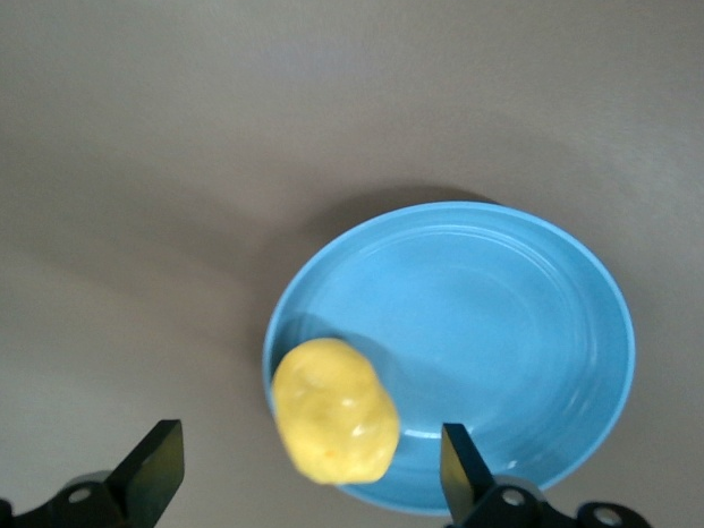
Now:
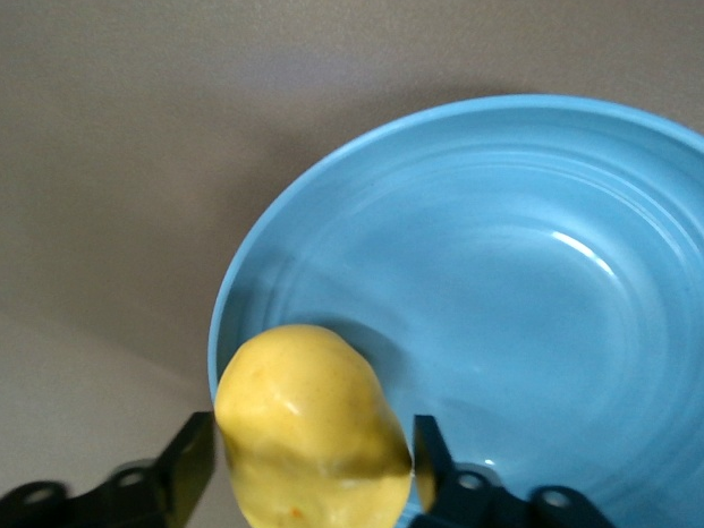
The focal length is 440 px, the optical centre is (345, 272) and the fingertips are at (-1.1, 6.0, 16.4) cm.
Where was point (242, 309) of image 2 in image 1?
[284, 330]
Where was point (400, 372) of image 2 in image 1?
[388, 364]
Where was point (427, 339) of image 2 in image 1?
[404, 342]
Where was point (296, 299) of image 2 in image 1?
[317, 321]
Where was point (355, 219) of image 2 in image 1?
[355, 268]
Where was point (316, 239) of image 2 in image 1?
[330, 283]
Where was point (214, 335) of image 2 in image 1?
[268, 348]
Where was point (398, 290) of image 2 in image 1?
[384, 312]
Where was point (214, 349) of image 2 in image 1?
[268, 356]
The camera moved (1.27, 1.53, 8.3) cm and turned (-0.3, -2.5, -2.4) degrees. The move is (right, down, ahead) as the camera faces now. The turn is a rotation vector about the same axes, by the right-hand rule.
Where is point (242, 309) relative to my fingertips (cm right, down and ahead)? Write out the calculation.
Match in image 1: (284, 330)
Lens distortion: small
Corrected for the turn = (284, 330) rotated by (0.3, 2.5, 2.4) degrees = (301, 325)
Shift in x = 301 − 242 = 59 px
Pixels from centre = 301 − 345 = -44 px
Depth = (focal length × move right − pixels from centre × move ahead) / shift = (440 × 1.27 − (-44) × 8.3) / 59 = (558.8 − (-365.2)) / 59 = 924 / 59 = 15.7 cm
Right of the camera = (x − centre x) × depth / focal length = (242 − 345) × 15.7 / 440 = -3.7 cm
Down from the camera = (y − centre y) × depth / focal length = (309 − 272) × 15.7 / 440 = 1.3 cm
Offset = (right, down, depth) − fingertips = (-3.7, 1.3, 15.7) − (-1.1, 6.0, 16.4) = (-2.6, -4.7, -0.7) cm
Would closing now pinch that exact spot? no
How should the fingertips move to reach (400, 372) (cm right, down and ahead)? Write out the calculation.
Match in image 1: (388, 364)
Lens distortion: small
Corrected for the turn = (388, 364) rotated by (0.3, 2.5, 2.4) degrees = (404, 364)
Shift in y = 364 − 372 = -8 px, too small to triangulate
Depth ≈ 17.3 cm
Right of the camera = (x − centre x) × depth / focal length = (400 − 345) × 17.3 / 440 = 2.2 cm
Down from the camera = (y − centre y) × depth / focal length = (372 − 272) × 17.3 / 440 = 3.9 cm
Offset = (right, down, depth) − fingertips = (2.2, 3.9, 17.3) − (-1.1, 6.0, 16.4) = (3.3, -2.1, 0.9) cm
Would closing now pinch that exact spot? no
